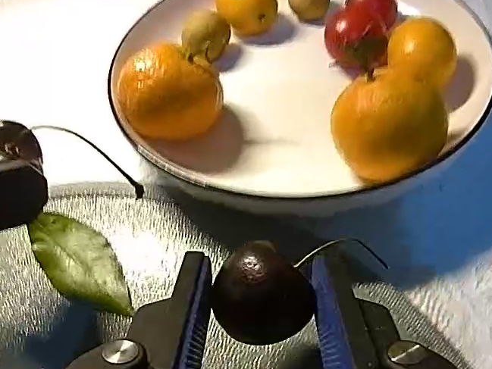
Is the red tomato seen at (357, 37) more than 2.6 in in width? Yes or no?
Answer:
No
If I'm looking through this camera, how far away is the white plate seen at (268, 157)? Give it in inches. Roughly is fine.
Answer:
7
